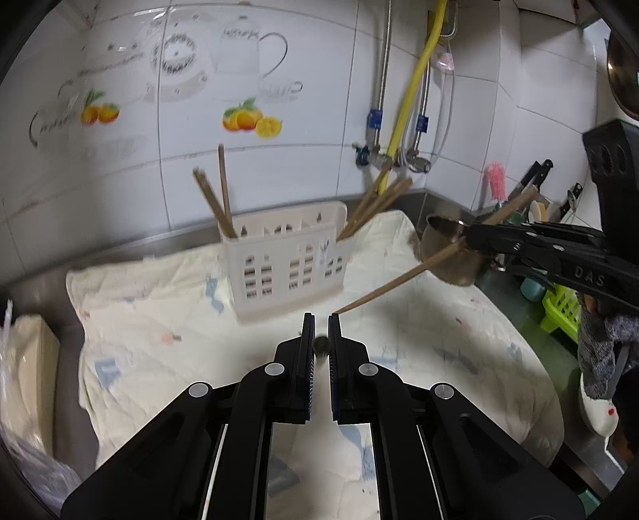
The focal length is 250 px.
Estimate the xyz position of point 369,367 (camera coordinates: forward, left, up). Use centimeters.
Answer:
(7.9, -1.7, -3.8)

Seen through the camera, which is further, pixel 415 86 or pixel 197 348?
pixel 415 86

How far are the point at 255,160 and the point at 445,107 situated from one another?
524 millimetres

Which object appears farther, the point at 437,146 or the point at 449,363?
the point at 437,146

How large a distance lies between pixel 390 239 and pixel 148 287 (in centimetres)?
52.2

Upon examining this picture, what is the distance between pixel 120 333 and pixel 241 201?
0.981 feet

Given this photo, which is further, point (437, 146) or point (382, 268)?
point (437, 146)

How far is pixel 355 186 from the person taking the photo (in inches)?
20.57

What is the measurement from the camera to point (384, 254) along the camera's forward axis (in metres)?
0.544

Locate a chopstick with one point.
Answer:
(320, 346)

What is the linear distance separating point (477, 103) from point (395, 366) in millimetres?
621

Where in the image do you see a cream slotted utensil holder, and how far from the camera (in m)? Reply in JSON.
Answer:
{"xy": [288, 264], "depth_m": 0.324}

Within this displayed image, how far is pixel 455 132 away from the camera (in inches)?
20.42

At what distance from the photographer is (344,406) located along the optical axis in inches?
2.63

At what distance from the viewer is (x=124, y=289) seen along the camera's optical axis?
0.287 m

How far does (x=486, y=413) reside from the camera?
0.230 m

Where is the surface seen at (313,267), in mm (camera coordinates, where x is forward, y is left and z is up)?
(354, 12, -13)

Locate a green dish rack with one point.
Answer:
(561,308)

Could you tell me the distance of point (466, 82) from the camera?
0.428 meters

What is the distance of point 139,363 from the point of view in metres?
0.245
